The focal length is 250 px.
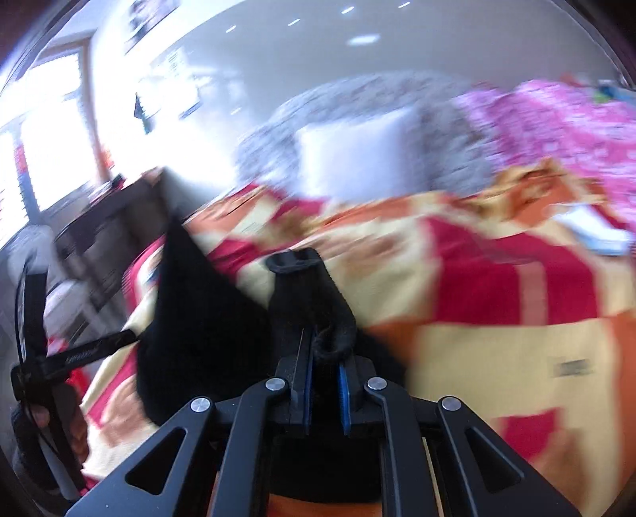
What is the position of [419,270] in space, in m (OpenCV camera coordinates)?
(0.097, -0.003, 0.234)

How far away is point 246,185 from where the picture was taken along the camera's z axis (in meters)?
0.958

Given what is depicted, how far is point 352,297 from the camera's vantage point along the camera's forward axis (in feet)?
0.815

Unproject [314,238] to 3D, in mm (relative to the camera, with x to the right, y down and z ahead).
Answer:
(-18, -71, 497)

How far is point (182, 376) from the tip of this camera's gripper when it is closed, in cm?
10.8

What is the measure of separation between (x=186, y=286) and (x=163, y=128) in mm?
1813

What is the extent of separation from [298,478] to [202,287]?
14.2 cm

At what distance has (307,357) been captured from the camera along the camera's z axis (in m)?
0.095

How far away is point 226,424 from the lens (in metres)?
0.060

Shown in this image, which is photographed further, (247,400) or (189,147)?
(189,147)

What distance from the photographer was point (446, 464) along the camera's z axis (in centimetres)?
4.6

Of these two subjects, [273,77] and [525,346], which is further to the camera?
[273,77]

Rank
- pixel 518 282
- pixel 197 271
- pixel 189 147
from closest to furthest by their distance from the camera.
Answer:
pixel 197 271 → pixel 518 282 → pixel 189 147

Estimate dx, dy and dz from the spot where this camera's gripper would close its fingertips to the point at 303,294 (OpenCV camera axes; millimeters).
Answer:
(-12, -25, 4)

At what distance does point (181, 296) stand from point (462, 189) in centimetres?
80.4

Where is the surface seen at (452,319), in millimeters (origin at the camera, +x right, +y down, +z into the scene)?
(127, 45, 213)

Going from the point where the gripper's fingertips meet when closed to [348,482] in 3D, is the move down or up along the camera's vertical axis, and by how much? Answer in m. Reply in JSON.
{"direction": "down", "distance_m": 0.077}

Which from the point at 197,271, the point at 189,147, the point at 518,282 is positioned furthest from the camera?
the point at 189,147

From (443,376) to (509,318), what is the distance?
0.304 feet

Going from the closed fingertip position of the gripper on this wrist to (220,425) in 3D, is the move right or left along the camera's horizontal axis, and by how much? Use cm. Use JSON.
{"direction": "left", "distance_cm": 3.3}

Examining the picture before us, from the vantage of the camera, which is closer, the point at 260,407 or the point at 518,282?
the point at 260,407

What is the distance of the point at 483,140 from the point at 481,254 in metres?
0.676

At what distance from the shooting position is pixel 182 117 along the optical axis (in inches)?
45.81

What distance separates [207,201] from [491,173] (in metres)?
1.622

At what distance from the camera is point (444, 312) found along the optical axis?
217mm

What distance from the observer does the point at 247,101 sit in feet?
3.340

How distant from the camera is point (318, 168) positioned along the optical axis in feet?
2.361
